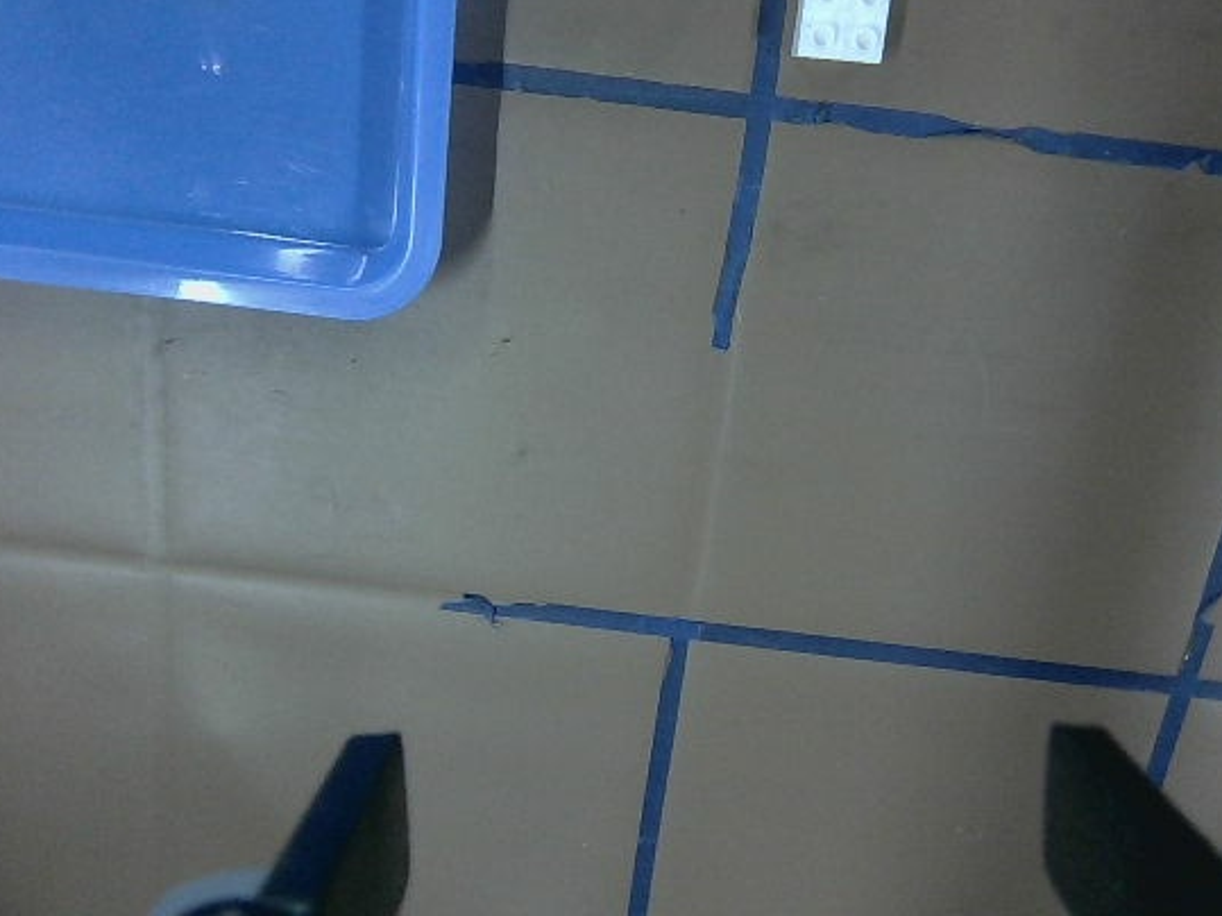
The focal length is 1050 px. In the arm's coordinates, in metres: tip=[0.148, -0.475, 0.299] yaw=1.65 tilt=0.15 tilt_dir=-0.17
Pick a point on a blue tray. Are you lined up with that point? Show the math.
Blue tray: pixel (180, 30)
Where the gripper would land: (697, 340)
Gap right in the picture ≈ -0.205 m
Gap up in the picture ≈ 0.131 m
Picture right, in the arm's axes = (cos(yaw), sin(yaw)) = (cos(1.65), sin(1.65)) = (-0.079, 0.997)
Picture up, in the arm's axes = (-sin(yaw), cos(yaw)) = (-0.997, -0.079)
Move = gap right × picture right + gap up × picture up = -0.205 × (-0.079, 0.997) + 0.131 × (-0.997, -0.079) = (-0.114, -0.215) m
New position = tip + move = (0.148, -0.475) + (-0.114, -0.215) = (0.034, -0.690) m
Distance to move = √((-0.114)² + (-0.215)²) = 0.243 m
Lined up (within 0.02 m)? 0.243 ≥ 0.02, so no
